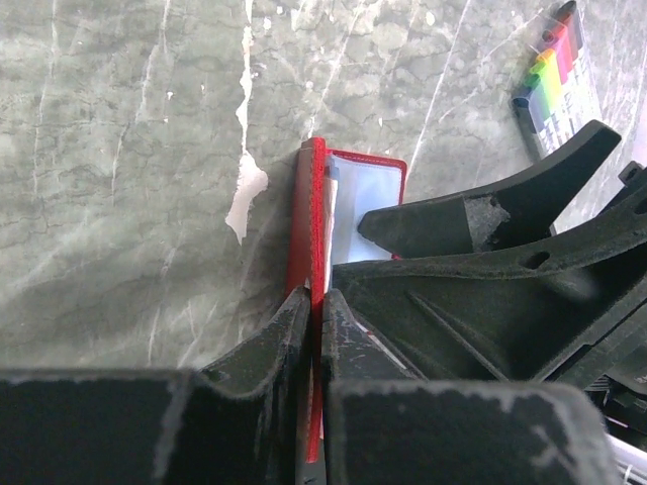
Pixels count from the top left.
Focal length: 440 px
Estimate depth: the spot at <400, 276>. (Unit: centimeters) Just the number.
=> 16.0
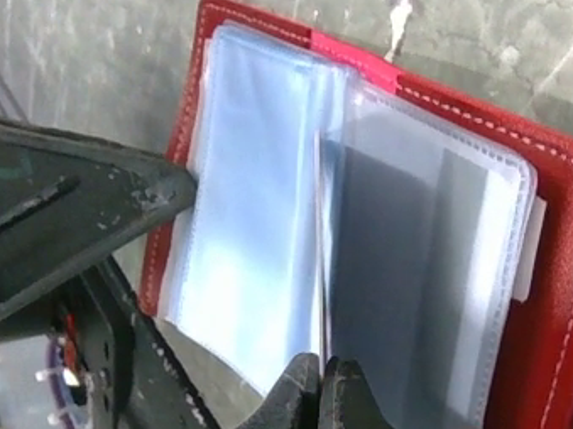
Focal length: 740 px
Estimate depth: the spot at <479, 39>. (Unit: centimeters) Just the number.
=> 13.9
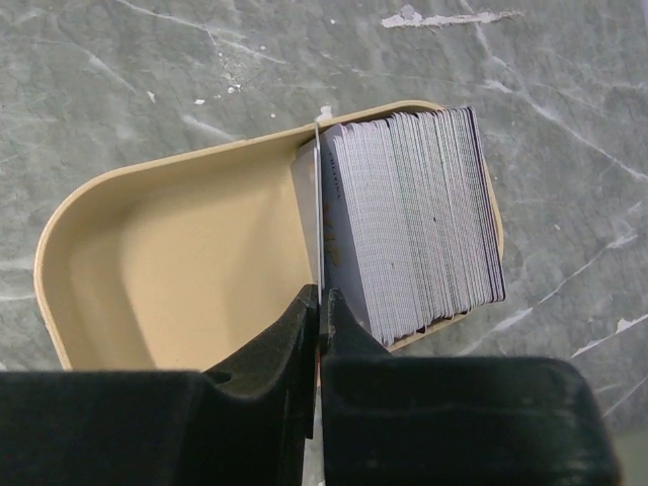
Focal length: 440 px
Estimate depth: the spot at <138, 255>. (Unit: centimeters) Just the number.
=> 19.2
